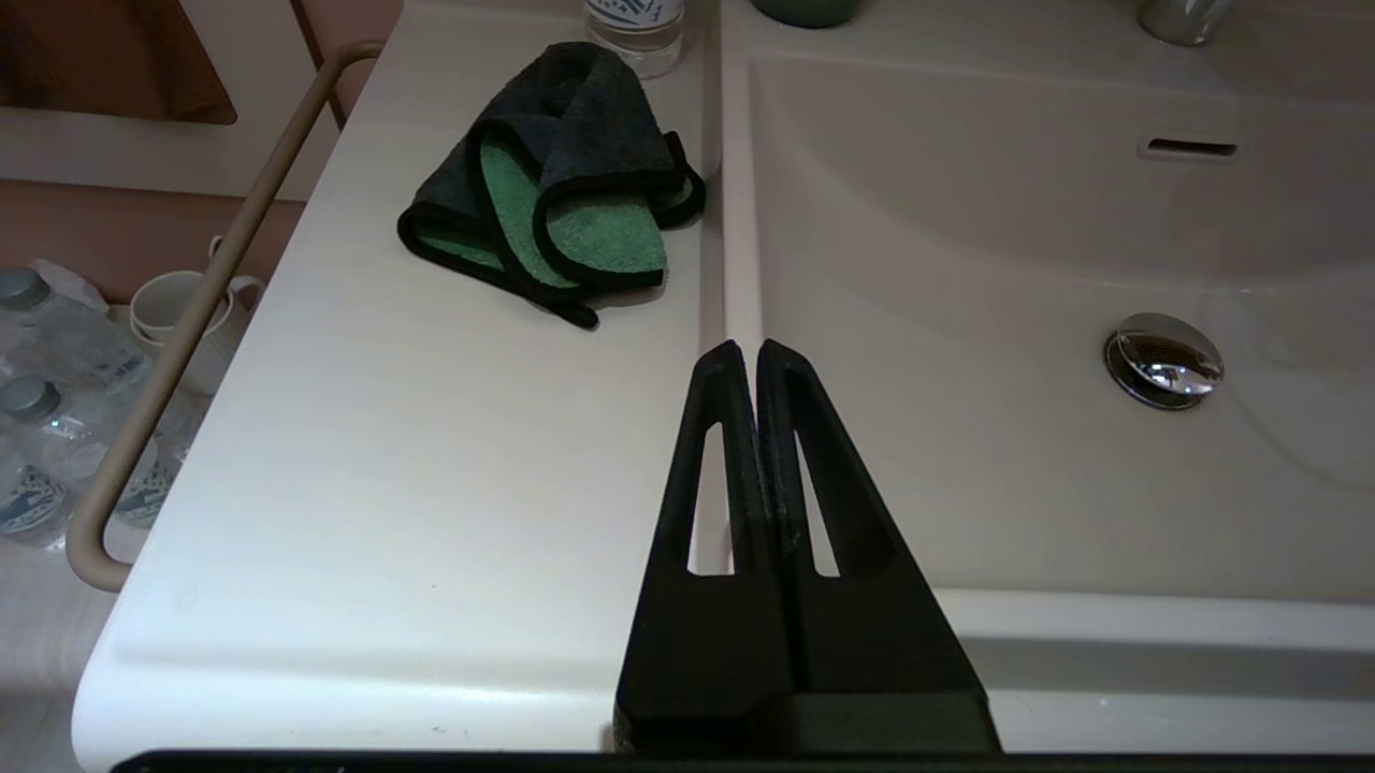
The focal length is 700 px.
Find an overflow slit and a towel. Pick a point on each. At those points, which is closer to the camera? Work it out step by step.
Overflow slit: pixel (1186, 147), depth ≈ 44.3 cm
Towel: pixel (560, 184), depth ≈ 34.0 cm
Compare the depths: 34.0 < 44.3
Closer: towel
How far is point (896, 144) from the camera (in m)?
0.448
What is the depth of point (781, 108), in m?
0.431
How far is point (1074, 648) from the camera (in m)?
0.224
